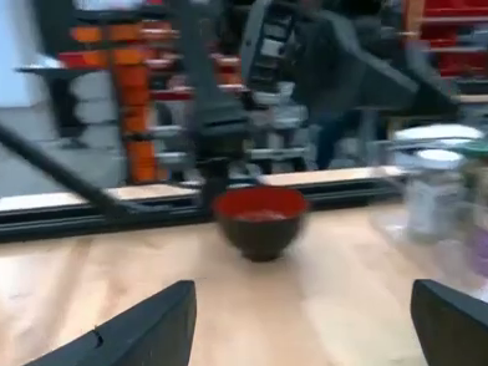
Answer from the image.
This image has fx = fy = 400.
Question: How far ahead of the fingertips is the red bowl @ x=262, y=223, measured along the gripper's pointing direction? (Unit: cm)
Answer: 31.2 cm

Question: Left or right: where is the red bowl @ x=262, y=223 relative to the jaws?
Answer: left

